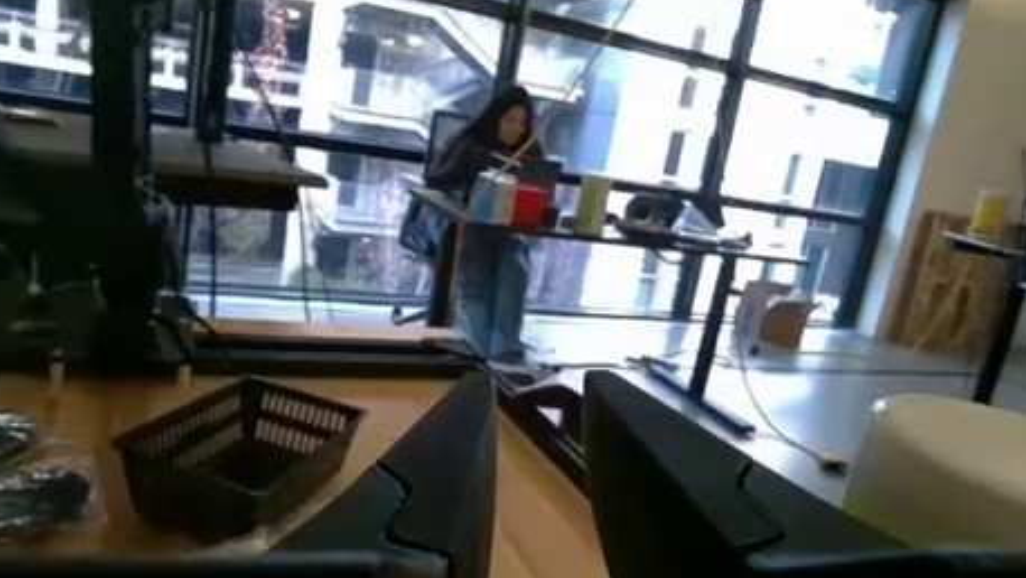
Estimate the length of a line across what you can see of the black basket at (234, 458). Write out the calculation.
Actual size ≈ 17.0 cm
Edge pixels: (133, 503), (356, 410)
Size in the image = √((356 − 133)² + (503 − 410)²) = 242 px
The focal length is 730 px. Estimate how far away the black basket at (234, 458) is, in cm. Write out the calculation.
Depth = focal length × actual size / size in the image = 730 × 17.0 / 242 = 51.3 cm
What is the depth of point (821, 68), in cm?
429.5
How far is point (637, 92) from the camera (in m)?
3.99
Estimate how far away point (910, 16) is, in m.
4.38
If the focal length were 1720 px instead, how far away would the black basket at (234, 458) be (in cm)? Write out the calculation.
Depth = focal length × actual size / size in the image = 1720 × 17.0 / 242 = 120.8 cm
